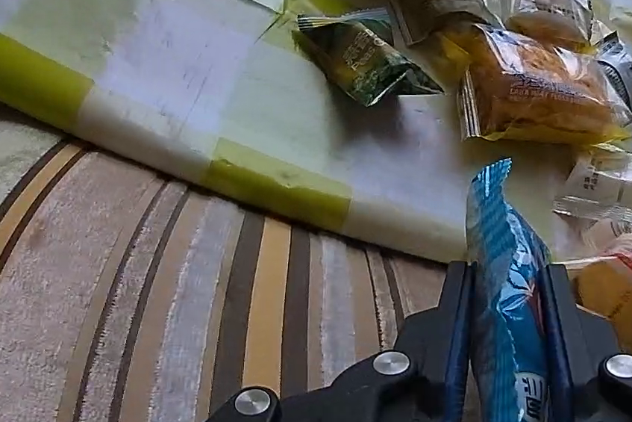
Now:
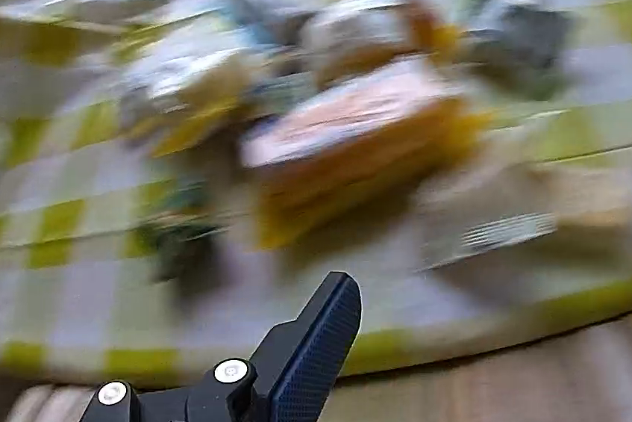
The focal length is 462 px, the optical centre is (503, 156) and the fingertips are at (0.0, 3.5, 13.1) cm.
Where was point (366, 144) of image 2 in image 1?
[577, 108]
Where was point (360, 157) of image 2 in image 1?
[568, 113]
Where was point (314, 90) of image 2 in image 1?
[506, 23]
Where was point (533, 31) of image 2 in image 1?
out of view
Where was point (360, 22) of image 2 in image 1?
[570, 6]
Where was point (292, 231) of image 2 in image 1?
[495, 133]
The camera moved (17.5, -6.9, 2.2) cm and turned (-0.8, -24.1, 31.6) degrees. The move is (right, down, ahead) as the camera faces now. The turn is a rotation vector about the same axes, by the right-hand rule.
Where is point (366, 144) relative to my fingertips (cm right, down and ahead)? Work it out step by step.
Same point in image 1: (577, 108)
Lens distortion: small
Corrected for the turn = (577, 108) rotated by (0.8, 24.1, -31.6) degrees = (746, -1)
Parallax in x = 746 − 366 = 380 px
Pixels from centre = 746 − 503 = 243 px
Depth = (focal length × move right − pixels from centre × move ahead) / parallax = (462 × 17.5 − 243 × 2.2) / 380 = (8085 − 534.6) / 380 = 7550.4 / 380 = 19.9 cm
Right of the camera ≈ -6.1 cm
Down from the camera ≈ -0.5 cm
From the fingertips = (right, down, depth) − fingertips = (-6.1, -0.5, 19.9) − (0.0, 3.5, 13.1) = (-6.1, -4.0, 6.8) cm
Between the fingers? no
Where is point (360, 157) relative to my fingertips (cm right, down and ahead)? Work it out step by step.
Same point in image 1: (568, 113)
Lens distortion: small
Corrected for the turn = (568, 113) rotated by (0.8, 24.1, -31.6) degrees = (739, 10)
Parallax in x = 739 − 360 = 379 px
Pixels from centre = 739 − 503 = 236 px
Depth = (focal length × move right − pixels from centre × move ahead) / parallax = (462 × 17.5 − 236 × 2.2) / 379 = (8085 − 519.2) / 379 = 7565.8 / 379 = 20.0 cm
Right of the camera ≈ -6.4 cm
Down from the camera ≈ 0.0 cm
From the fingertips = (right, down, depth) − fingertips = (-6.4, 0.0, 20.0) − (0.0, 3.5, 13.1) = (-6.4, -3.5, 6.9) cm
Between the fingers? no
